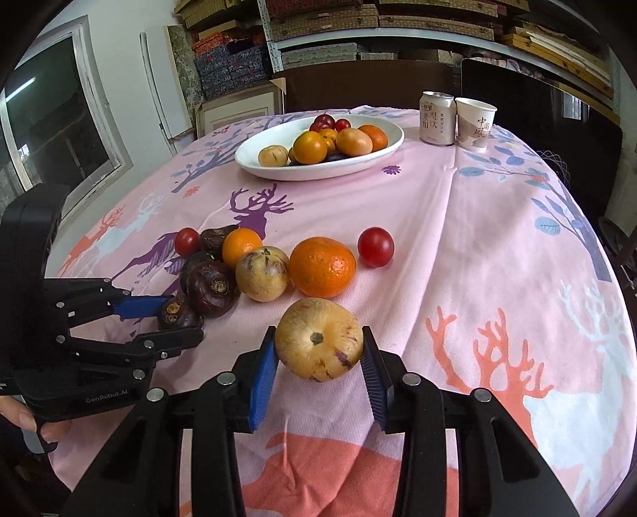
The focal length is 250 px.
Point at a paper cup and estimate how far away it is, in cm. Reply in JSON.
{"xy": [474, 113], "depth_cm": 26.1}
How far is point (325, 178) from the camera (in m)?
0.29
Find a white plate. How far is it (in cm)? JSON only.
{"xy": [284, 135], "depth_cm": 40.2}
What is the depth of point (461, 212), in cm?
21.2
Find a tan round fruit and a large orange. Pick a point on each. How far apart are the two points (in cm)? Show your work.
Tan round fruit: at (317, 336), depth ≈ 10.1 cm
Large orange: at (321, 268), depth ≈ 15.4 cm
Gap across the image ≈ 3.0 cm
Depth gap = 15.4 − 10.1 = 5.3 cm
Distance = √(gap across the image² + depth gap²) = √(3.0² + 5.3²) = 6.1 cm
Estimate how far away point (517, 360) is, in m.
0.11
